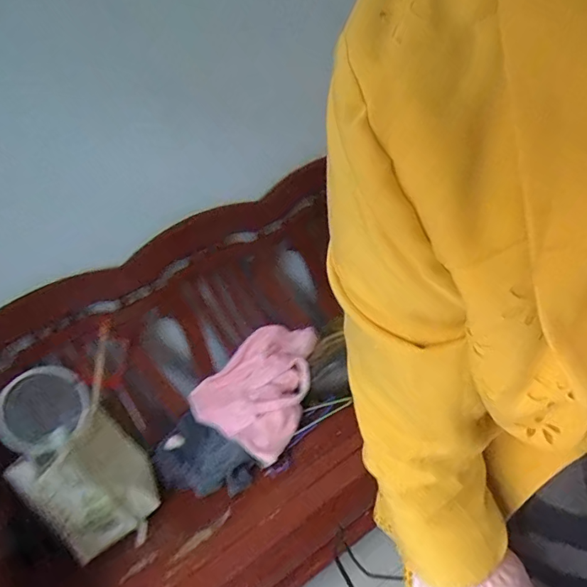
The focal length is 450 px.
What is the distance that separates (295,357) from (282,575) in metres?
0.61

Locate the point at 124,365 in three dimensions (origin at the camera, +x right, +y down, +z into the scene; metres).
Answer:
(-0.550, 0.234, 1.466)

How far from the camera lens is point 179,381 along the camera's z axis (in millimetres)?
1650

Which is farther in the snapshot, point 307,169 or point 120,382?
point 307,169

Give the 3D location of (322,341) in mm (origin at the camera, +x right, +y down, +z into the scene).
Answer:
(100, 163, 1538)

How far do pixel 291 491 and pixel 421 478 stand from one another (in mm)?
885

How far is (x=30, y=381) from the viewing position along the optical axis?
1.29 m

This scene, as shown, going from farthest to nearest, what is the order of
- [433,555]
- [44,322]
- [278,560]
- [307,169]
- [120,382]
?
[307,169] → [120,382] → [44,322] → [278,560] → [433,555]

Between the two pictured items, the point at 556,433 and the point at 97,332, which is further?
the point at 97,332

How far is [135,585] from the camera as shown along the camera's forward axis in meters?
1.04

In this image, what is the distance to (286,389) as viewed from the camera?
140.6 centimetres

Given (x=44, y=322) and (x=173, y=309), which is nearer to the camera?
(x=44, y=322)

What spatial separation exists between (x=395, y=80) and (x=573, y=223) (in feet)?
0.25

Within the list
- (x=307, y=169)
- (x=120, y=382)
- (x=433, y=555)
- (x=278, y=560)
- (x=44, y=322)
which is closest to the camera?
(x=433, y=555)

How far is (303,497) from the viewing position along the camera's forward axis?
1.11 metres

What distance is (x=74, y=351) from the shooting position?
4.473ft

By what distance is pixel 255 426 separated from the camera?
1.33m

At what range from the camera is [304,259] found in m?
1.82

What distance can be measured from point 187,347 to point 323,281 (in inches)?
24.09

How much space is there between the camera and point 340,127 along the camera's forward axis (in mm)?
173

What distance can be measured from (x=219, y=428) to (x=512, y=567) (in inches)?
43.04

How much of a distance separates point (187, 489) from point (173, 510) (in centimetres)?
6.7

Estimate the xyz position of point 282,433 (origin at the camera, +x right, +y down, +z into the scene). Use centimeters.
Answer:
(-3.2, 40.3, 130.6)
